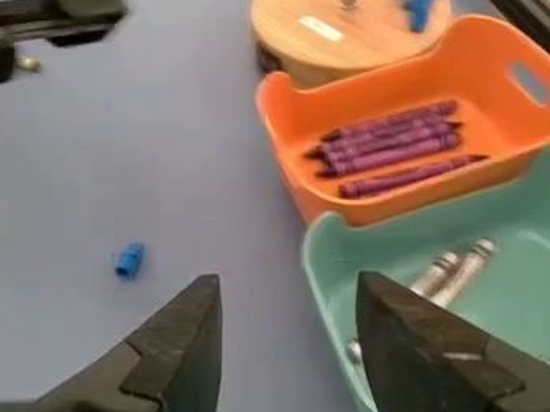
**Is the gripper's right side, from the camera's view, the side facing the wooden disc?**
Yes

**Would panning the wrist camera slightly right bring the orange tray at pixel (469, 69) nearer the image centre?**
Yes

